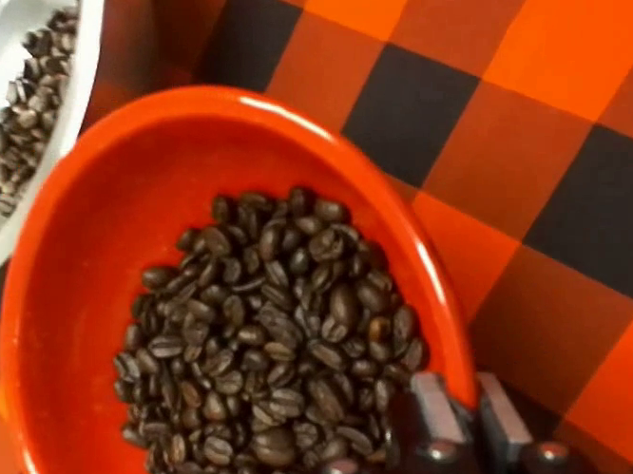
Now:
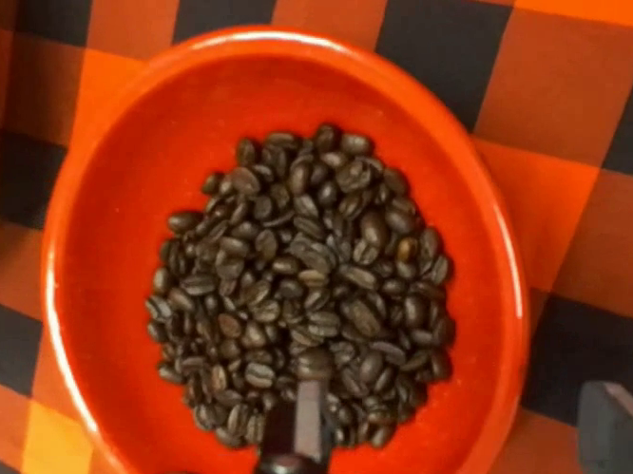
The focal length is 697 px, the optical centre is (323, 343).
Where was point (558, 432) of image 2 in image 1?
out of view
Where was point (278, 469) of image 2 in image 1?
on the gripper
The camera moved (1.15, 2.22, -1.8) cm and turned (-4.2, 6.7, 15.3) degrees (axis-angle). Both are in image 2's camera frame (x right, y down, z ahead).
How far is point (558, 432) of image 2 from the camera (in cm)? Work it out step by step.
Same point in image 1: out of view, so can't triangulate
Estimated depth ≈ 23.8 cm
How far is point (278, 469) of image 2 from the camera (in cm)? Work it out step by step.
Same point in image 1: it moves with the camera, so can't triangulate
Estimated depth ≈ 12.1 cm
